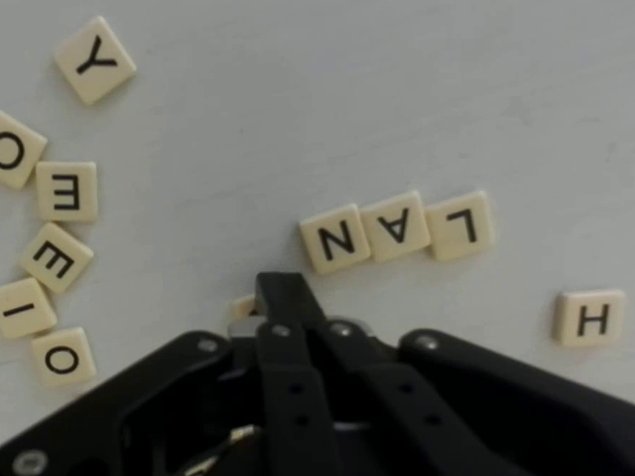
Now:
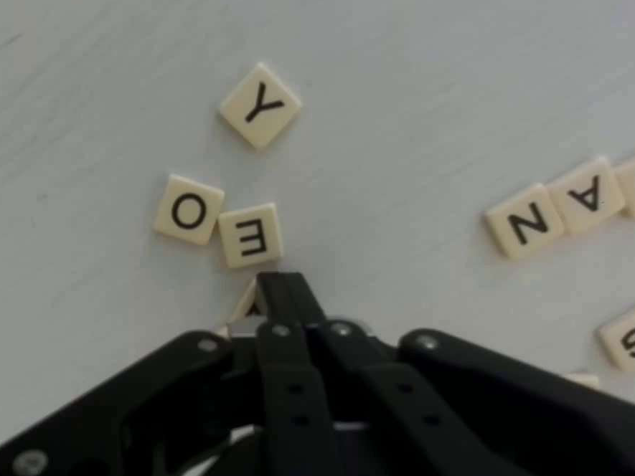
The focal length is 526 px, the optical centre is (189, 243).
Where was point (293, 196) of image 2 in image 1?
[117, 161]
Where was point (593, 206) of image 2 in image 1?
[400, 238]
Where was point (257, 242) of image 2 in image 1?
[71, 199]
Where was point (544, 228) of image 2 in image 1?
[351, 248]
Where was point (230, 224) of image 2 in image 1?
[47, 174]
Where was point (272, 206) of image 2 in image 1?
[92, 166]
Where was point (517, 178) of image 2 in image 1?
[335, 194]
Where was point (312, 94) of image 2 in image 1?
[150, 62]
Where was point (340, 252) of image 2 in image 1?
[155, 229]
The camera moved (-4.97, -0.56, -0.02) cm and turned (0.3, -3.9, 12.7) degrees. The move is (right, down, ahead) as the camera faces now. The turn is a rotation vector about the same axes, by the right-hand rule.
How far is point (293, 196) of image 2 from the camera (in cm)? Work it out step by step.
In image 1: (117, 161)
Lens distortion: small
Corrected for the turn = (117, 161) rotated by (-0.3, 3.9, -12.7) degrees = (137, 178)
Parallax in x = 137 − 293 = -156 px
Pixels from centre = 137 − 189 = -52 px
Depth = (focal length × move right − pixels from centre × move ahead) / parallax = (526 × (-4.97) − (-52) × (-0.02)) / (-156) = (-2614.22 − 1.04) / (-156) = -2615.26 / (-156) = 16.8 cm
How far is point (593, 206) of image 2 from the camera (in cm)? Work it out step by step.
In image 1: (400, 238)
Lens distortion: small
Corrected for the turn = (400, 238) rotated by (-0.3, 3.9, -12.7) degrees = (436, 189)
Parallax in x = 436 − 593 = -157 px
Pixels from centre = 436 − 189 = 247 px
Depth = (focal length × move right − pixels from centre × move ahead) / parallax = (526 × (-4.97) − 247 × (-0.02)) / (-157) = (-2614.22 − (-4.94)) / (-157) = -2609.28 / (-157) = 16.6 cm
